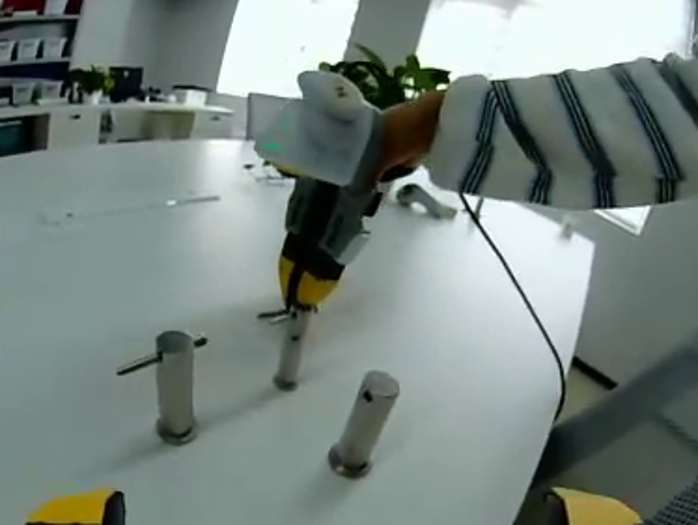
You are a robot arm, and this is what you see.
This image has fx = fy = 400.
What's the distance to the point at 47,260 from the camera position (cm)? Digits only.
32.5
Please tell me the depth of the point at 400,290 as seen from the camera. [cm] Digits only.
46.4
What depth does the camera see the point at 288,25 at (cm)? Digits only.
331.2
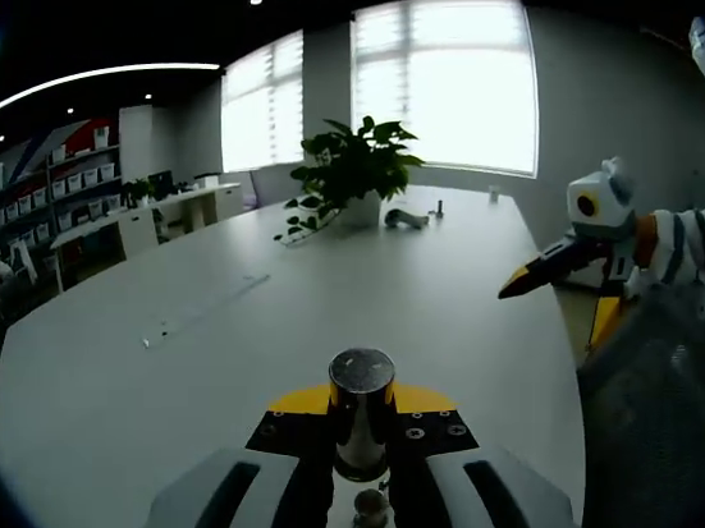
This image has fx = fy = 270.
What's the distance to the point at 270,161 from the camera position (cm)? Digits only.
330.4
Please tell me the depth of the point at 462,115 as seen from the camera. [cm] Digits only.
198.3
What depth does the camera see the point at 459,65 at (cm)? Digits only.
179.1
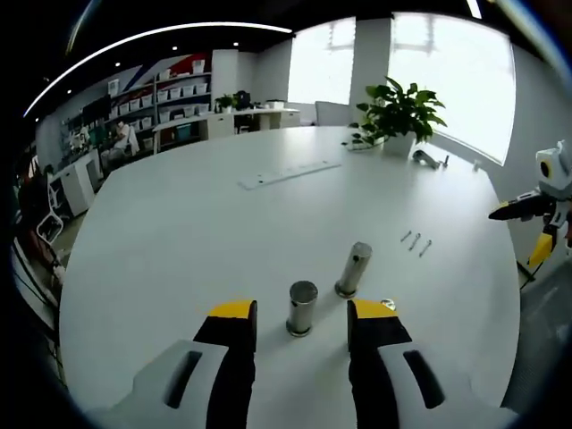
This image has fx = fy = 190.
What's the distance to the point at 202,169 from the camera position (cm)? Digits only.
45.7
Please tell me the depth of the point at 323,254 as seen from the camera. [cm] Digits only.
23.8
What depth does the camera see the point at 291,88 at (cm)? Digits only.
348.5
